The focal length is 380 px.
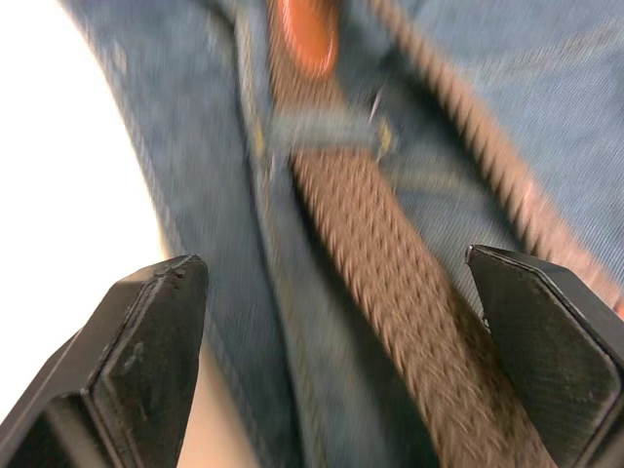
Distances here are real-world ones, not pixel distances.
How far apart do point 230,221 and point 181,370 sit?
56mm

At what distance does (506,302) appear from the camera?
0.08 meters

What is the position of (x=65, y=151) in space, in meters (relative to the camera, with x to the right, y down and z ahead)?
(-0.088, -0.028, 0.135)

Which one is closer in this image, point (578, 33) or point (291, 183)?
point (291, 183)

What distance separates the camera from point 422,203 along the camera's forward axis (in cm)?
11.7

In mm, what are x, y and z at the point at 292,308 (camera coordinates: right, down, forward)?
(-6, 23, 114)

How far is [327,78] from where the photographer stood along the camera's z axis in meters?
0.13

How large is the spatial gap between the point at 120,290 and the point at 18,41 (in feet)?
0.47

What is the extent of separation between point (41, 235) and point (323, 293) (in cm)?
9.3

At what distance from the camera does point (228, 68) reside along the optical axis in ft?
0.47

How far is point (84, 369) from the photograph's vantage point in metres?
0.05

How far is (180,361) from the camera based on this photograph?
78 mm

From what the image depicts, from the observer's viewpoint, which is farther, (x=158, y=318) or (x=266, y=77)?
(x=266, y=77)

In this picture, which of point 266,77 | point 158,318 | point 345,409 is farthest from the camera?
point 266,77

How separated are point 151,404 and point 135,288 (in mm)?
20

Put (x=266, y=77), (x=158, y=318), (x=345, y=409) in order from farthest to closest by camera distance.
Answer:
(x=266, y=77) > (x=345, y=409) > (x=158, y=318)

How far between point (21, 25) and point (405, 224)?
0.17 m

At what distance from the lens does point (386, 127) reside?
0.13 meters

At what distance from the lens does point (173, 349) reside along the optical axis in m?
0.07

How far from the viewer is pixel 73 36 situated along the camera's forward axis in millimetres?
155

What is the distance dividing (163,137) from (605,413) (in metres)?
0.14

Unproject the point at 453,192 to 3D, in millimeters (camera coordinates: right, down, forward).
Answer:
(43, -12, 116)
